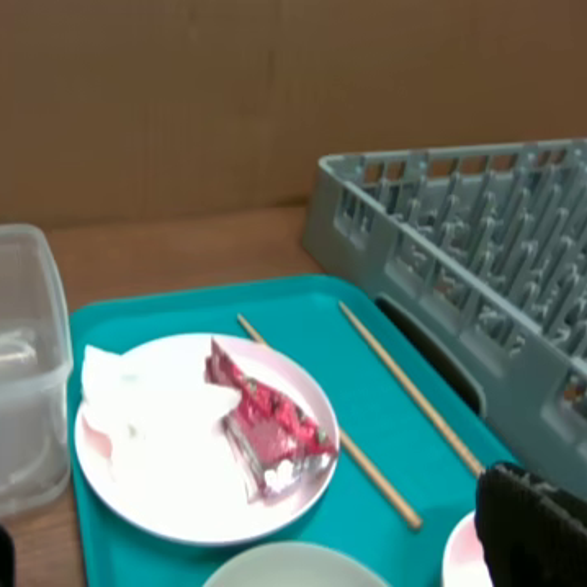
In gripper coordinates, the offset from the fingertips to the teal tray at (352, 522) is 8.2 centimeters to the right, 21.4 centimeters down and 17.5 centimeters forward.
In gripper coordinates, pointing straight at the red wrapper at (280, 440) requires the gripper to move down.
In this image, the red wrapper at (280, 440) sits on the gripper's right.
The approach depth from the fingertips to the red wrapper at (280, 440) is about 20.0 centimeters.
